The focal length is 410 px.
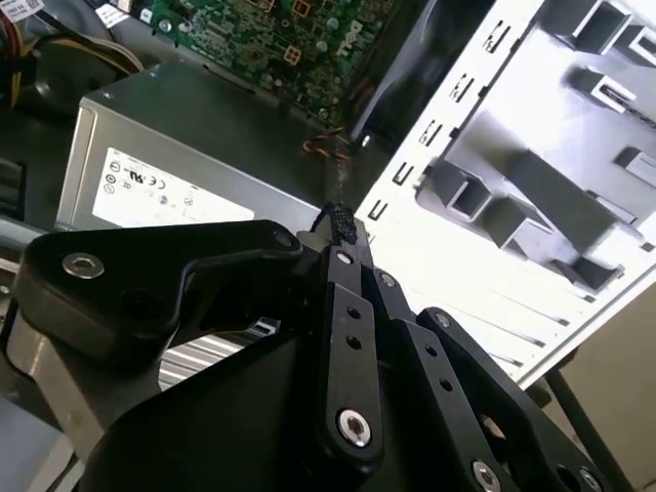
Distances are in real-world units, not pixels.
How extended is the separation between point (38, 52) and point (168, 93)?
5.26 inches

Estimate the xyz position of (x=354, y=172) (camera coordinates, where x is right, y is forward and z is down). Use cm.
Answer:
(1.7, 25.9, -4.6)

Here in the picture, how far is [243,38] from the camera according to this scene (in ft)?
0.986

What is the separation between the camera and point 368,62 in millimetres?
250

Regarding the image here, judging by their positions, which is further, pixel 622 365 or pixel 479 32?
pixel 622 365

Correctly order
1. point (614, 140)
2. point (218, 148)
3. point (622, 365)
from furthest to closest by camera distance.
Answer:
point (622, 365) > point (614, 140) > point (218, 148)

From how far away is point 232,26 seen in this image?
0.296m

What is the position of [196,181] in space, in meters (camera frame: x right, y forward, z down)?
(-0.067, 0.209, -0.033)

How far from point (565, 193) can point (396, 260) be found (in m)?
0.173

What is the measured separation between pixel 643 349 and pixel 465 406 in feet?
6.742

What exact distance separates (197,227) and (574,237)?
260 mm

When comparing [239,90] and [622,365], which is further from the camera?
[622,365]

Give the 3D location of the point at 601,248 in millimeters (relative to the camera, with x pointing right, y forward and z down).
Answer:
(169, 247, 2)

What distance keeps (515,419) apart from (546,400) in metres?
2.118

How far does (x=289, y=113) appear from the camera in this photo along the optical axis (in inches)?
13.18

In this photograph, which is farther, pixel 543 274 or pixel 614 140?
pixel 543 274

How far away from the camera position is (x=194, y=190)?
21.1 cm

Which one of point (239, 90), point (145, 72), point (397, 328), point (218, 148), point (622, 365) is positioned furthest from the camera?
point (622, 365)

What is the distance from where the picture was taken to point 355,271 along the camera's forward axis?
11.6 centimetres

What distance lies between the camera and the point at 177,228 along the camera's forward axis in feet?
0.304

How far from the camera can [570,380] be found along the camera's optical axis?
173.5 centimetres

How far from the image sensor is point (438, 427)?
7.1cm

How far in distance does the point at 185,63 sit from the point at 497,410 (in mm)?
309
